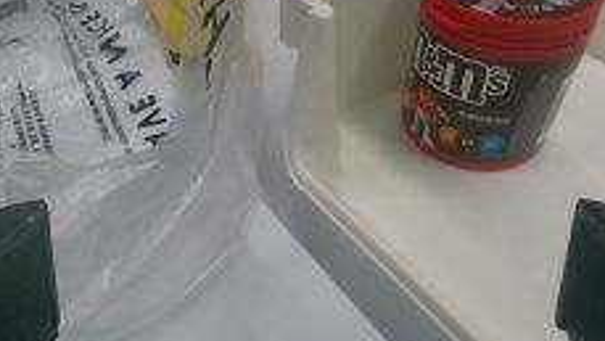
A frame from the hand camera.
Question: Which object has the greater depth, the point at x=534, y=125 or the point at x=421, y=321? Use a full sentence.
Answer: As for the point at x=534, y=125 and the point at x=421, y=321, the farther away is the point at x=534, y=125.

Question: Which object has the greater depth, the point at x=577, y=173 or the point at x=114, y=300? Use a full sentence.
Answer: As for the point at x=577, y=173 and the point at x=114, y=300, the farther away is the point at x=577, y=173.

Question: Which object has the greater depth, the point at x=310, y=307 or the point at x=357, y=196? Use a full sentence.
Answer: As for the point at x=310, y=307 and the point at x=357, y=196, the farther away is the point at x=357, y=196.

Question: How far is the point at x=357, y=196 away from the point at x=577, y=173? Use a full sentence.
Answer: The distance from the point at x=357, y=196 to the point at x=577, y=173 is 9.6 cm.

Question: Work out how far the point at x=33, y=167 is from the camera's viewpoint. Use a full sentence.
Answer: Seen from the camera, the point at x=33, y=167 lies at a depth of 22.3 cm.

Question: how far is it the point at x=421, y=321 to the point at x=534, y=125
Use a full sentence.
Answer: The straight-line distance between the point at x=421, y=321 and the point at x=534, y=125 is 10.0 cm.

